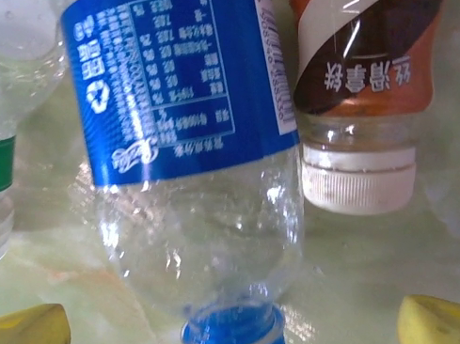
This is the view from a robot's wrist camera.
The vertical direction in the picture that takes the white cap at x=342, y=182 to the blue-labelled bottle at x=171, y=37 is up.
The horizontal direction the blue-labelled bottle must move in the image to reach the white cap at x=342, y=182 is right.
